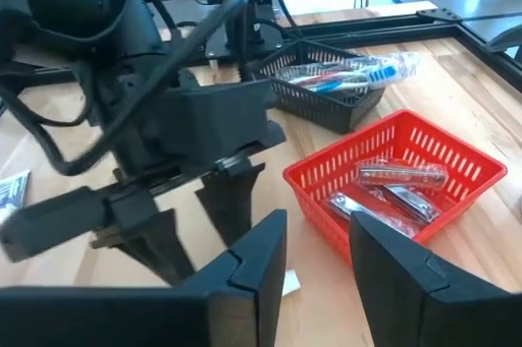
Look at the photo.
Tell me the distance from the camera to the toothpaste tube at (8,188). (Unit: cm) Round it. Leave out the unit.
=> 34
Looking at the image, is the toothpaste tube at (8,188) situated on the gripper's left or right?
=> left
